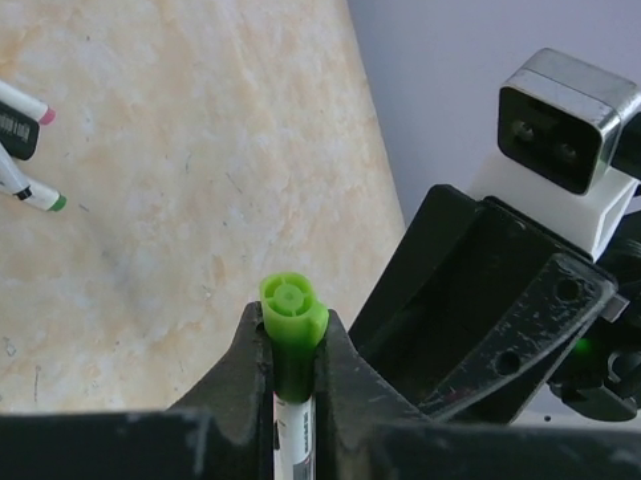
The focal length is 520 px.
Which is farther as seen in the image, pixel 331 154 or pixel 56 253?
pixel 331 154

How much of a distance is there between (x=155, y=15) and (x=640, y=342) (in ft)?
1.25

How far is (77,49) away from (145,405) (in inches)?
9.02

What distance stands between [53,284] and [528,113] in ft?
0.83

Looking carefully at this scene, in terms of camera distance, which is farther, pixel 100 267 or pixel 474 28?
pixel 474 28

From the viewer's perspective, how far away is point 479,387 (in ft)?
0.60

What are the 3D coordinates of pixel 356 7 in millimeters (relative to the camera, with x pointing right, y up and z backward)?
(51, 335, -756)

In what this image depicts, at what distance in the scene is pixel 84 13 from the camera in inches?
12.77

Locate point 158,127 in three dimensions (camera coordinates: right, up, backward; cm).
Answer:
(-11.7, 8.1, -37.0)

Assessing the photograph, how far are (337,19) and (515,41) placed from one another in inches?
9.41

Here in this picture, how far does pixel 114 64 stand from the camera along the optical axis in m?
0.34

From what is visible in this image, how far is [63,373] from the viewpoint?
0.28m

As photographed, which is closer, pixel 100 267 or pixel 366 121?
pixel 100 267

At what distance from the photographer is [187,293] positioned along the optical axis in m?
0.38

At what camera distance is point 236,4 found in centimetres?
47.8

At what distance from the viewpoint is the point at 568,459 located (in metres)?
0.03

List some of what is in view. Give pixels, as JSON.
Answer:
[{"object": "slim white pen barrel", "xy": [293, 466]}]

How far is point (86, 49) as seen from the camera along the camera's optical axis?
32.3cm
